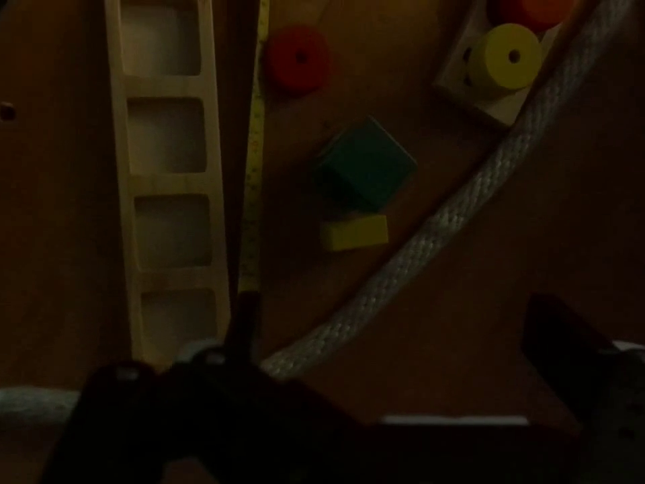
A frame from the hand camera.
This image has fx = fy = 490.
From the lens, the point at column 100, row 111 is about 0.260 m away.
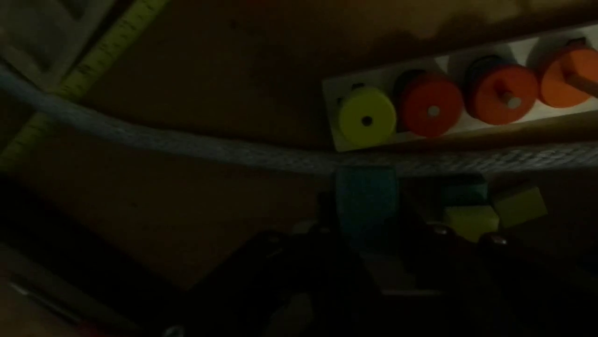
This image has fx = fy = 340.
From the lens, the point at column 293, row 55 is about 0.238 m away.
